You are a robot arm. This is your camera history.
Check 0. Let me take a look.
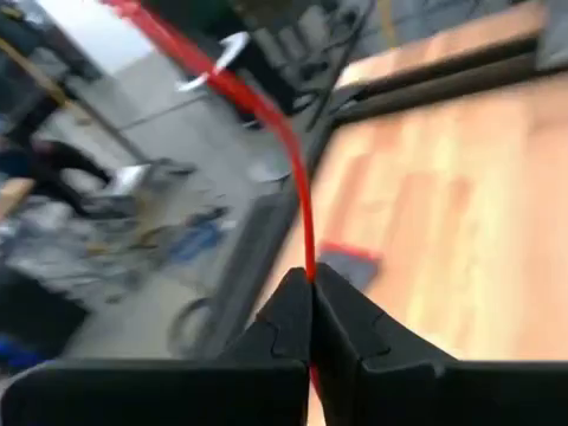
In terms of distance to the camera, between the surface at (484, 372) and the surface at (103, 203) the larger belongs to the surface at (103, 203).
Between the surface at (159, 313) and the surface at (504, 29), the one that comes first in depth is the surface at (504, 29).
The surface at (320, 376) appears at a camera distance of 0.086 m.
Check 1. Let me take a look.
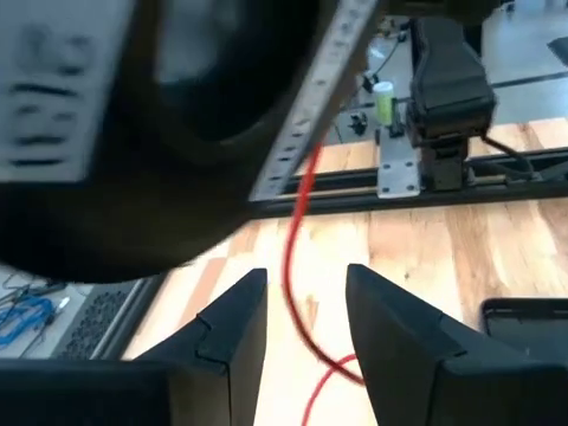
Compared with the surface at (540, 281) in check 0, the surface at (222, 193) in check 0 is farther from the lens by 1.912 m.
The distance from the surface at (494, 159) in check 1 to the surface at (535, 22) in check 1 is 2.905 m.
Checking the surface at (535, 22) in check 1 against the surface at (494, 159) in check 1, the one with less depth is the surface at (494, 159) in check 1.
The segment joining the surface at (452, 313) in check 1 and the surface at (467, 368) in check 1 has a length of 0.347 m.
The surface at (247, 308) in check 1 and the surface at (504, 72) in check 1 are 2.630 m apart.
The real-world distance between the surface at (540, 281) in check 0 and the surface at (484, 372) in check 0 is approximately 0.334 m.
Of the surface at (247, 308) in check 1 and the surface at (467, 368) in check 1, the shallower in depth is the surface at (467, 368) in check 1.
